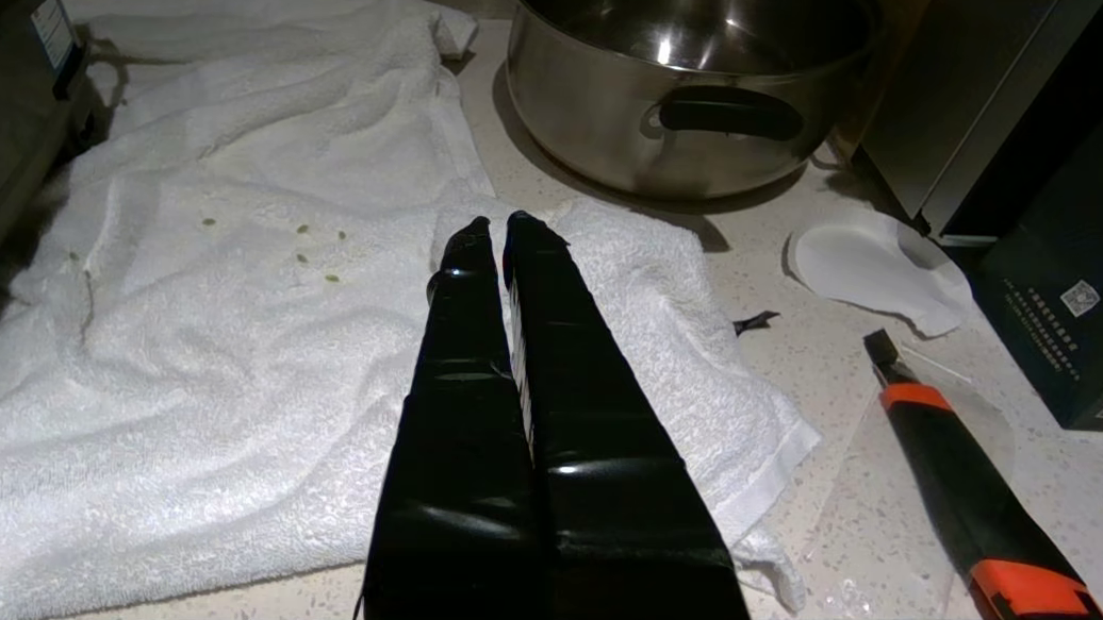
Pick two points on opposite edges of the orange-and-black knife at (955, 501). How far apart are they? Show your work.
Actual size ≈ 4.1 cm
Endpoints: (930, 521), (998, 470)
Size in pixels = √((998 - 930)² + (521 - 470)²) = 85 px
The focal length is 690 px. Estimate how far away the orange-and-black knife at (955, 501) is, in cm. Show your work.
Depth = focal length × actual size / size in pixels = 690 × 4.1 / 85 = 33.3 cm
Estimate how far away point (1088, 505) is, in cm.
34.1
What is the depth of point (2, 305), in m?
0.39
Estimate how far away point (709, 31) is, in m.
0.56
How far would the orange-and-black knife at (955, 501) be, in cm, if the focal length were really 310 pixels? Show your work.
Depth = focal length × actual size / size in pixels = 310 × 4.1 / 85 = 15.0 cm
